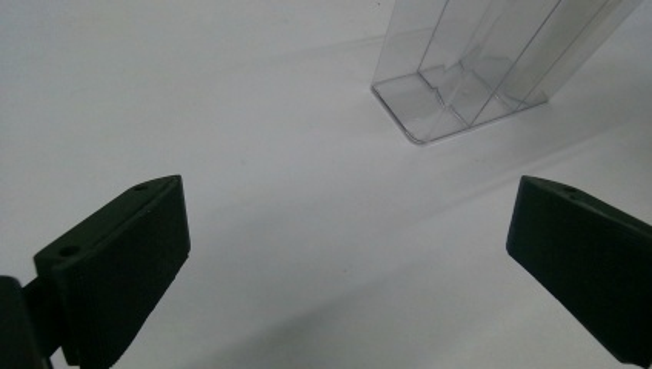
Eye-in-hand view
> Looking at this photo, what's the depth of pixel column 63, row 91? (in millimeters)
194 mm.
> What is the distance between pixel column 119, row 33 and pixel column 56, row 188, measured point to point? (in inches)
5.0 in.
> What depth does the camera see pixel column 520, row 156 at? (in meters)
0.211 m.
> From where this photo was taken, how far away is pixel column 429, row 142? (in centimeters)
20.8 cm.
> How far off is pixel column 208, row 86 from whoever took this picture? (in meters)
0.211 m.
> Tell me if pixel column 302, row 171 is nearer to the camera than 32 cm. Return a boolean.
True
